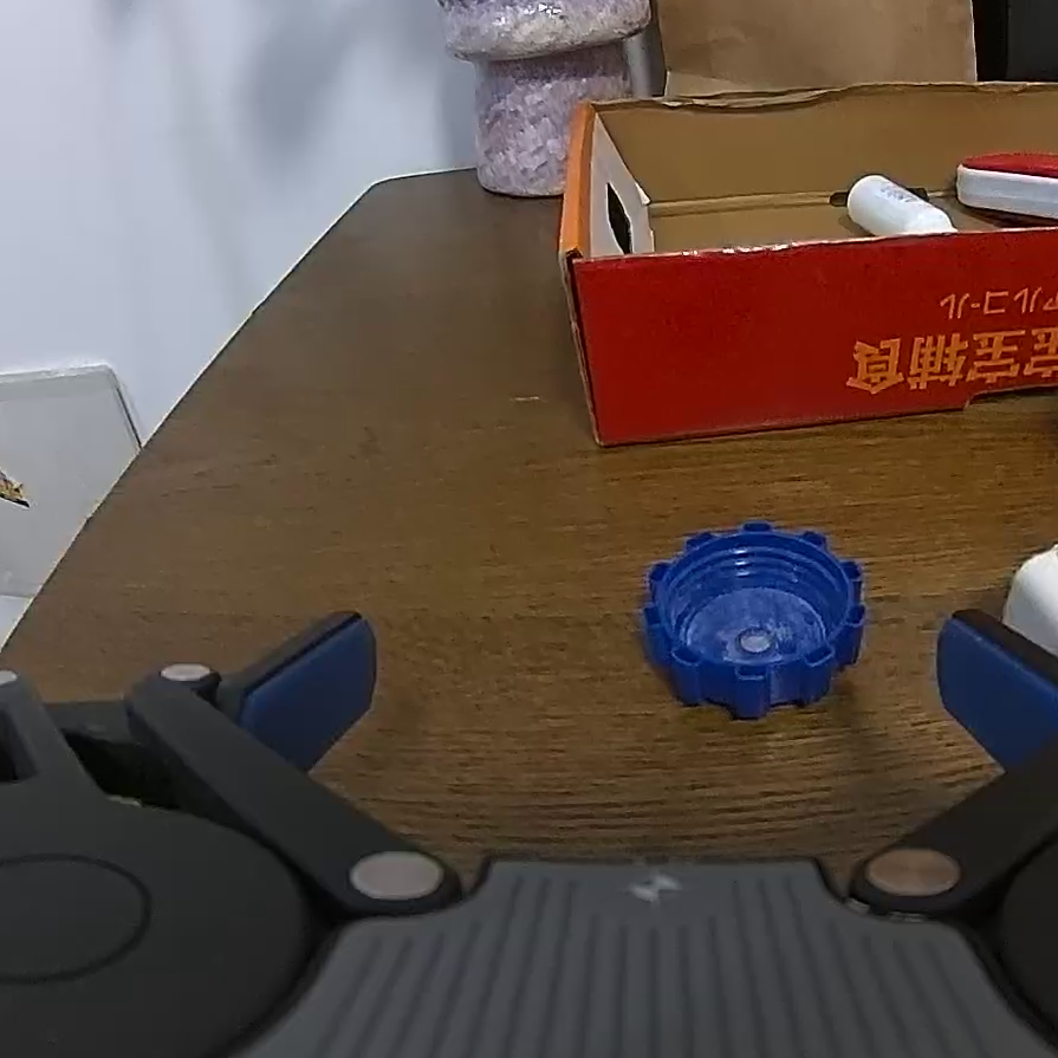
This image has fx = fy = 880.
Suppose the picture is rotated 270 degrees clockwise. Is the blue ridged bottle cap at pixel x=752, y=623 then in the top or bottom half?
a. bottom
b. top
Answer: b
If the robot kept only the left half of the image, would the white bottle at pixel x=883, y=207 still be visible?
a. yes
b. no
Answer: b
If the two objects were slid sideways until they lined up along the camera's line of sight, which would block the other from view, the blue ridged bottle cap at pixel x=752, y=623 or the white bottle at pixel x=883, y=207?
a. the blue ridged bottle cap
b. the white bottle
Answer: a
